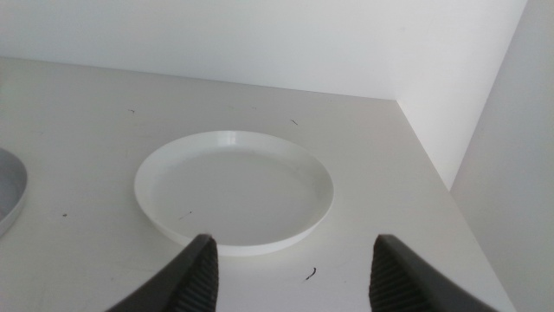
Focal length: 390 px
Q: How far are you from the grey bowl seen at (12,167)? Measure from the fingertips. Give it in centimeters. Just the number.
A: 36.2
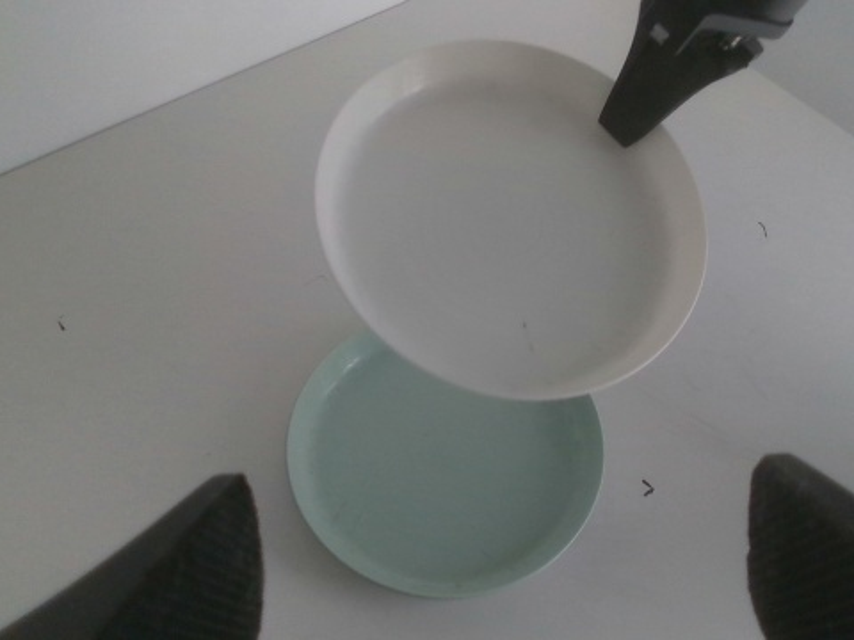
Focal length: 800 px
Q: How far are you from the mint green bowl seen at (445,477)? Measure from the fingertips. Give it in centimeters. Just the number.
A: 39.1
